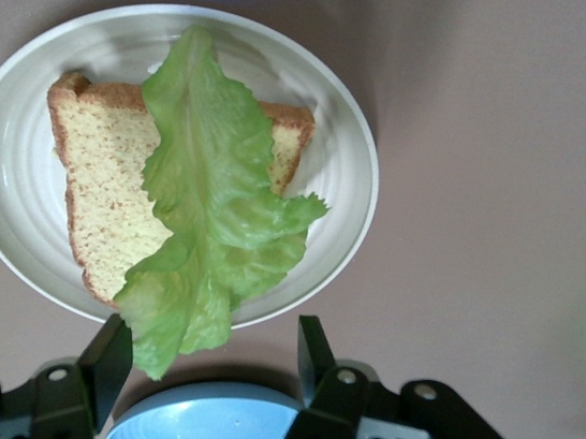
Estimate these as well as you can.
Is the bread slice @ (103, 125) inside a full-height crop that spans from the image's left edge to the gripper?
yes
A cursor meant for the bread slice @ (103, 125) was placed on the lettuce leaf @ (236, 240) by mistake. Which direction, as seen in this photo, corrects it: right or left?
left
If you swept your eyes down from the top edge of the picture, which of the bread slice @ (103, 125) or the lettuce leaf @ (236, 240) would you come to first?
the bread slice
